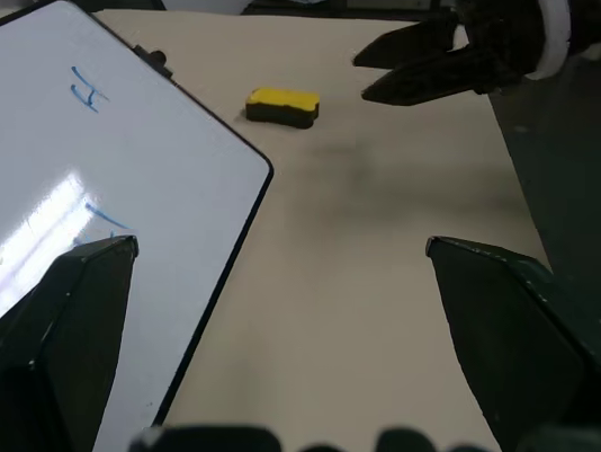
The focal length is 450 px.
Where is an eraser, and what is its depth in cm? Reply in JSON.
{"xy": [281, 107], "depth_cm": 42.6}
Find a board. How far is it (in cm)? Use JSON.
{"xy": [21, 167], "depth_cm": 22.3}
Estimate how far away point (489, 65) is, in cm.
28.7
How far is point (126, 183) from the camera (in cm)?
25.6
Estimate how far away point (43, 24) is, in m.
0.280
